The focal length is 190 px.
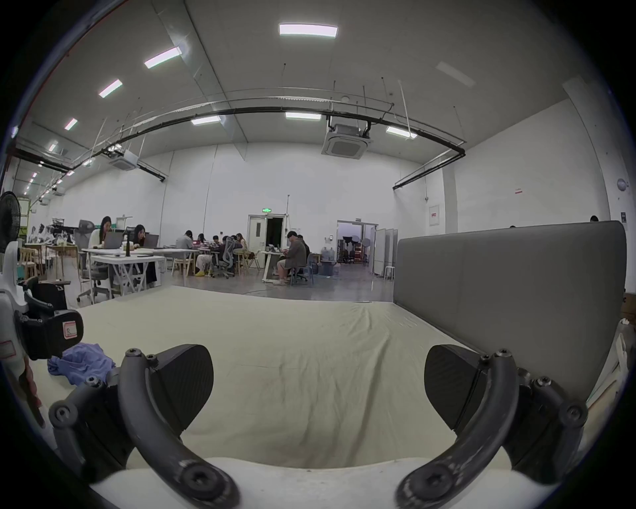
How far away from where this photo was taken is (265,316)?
989 millimetres

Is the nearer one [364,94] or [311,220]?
[364,94]

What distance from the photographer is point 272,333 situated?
78.7 cm

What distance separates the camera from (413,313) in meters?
1.086

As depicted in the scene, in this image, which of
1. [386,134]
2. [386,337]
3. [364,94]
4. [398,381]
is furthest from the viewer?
[386,134]

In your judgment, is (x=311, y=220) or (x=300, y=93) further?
(x=311, y=220)

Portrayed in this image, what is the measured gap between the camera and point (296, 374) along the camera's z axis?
50.5 centimetres

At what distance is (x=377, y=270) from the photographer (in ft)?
23.228

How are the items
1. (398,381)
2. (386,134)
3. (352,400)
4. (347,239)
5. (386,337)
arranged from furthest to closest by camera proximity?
(347,239), (386,134), (386,337), (398,381), (352,400)

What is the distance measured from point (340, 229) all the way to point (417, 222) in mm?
3615

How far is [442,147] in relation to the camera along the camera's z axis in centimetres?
574.3

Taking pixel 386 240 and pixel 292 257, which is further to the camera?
pixel 386 240

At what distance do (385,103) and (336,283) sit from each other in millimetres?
5523

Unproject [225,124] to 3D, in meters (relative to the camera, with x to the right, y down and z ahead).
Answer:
(-2.934, -4.143, 4.590)

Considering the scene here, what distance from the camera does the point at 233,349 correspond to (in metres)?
0.601

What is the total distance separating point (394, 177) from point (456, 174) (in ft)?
9.750

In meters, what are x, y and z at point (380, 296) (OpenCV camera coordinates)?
(1.367, 0.926, 3.928)

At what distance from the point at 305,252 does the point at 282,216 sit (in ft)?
10.892

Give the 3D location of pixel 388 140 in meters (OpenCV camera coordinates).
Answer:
(2.761, -4.496, 6.205)

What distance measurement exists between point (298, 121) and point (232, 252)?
4982 mm

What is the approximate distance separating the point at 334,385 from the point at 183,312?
2.894 ft

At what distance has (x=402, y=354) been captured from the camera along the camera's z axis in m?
0.620

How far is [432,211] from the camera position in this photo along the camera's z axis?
728.0 centimetres
